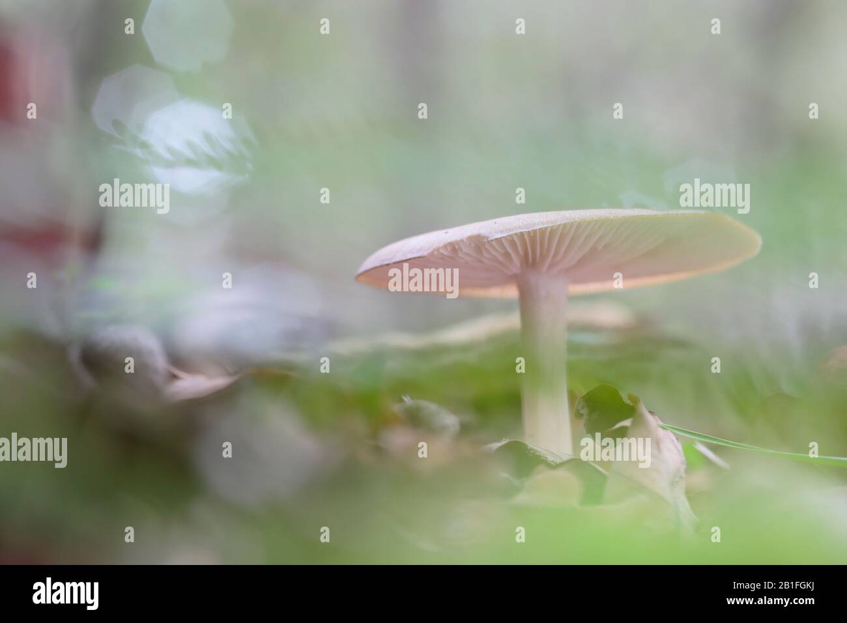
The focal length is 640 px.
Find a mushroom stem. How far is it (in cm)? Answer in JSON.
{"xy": [545, 360], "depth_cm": 11.7}
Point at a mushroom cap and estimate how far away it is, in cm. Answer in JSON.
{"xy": [573, 250], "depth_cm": 11.0}
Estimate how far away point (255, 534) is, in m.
0.113
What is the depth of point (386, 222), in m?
0.137
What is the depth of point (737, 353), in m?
0.129
